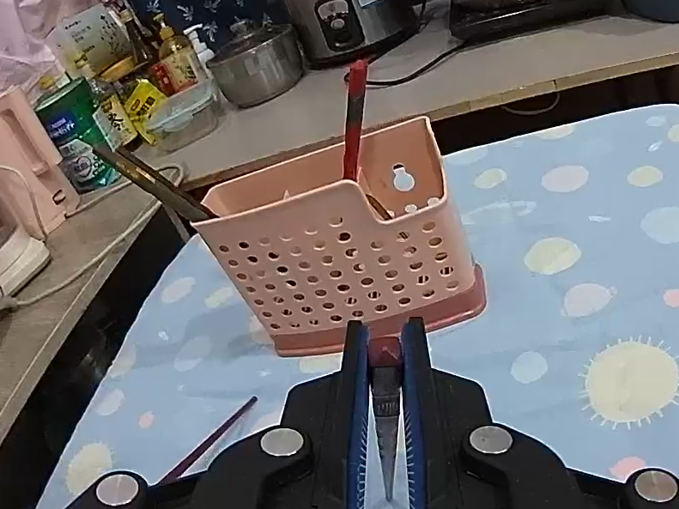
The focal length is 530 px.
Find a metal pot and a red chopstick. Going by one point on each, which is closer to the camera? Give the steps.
Metal pot: pixel (257, 65), depth ≈ 95.5 cm
Red chopstick: pixel (195, 453), depth ≈ 37.7 cm
Comparison: 37.7 < 95.5
Closer to the camera: red chopstick
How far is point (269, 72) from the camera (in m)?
0.97
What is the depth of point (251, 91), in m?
0.98
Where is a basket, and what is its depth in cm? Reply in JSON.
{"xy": [300, 239], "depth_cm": 37.0}
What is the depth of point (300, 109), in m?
0.88
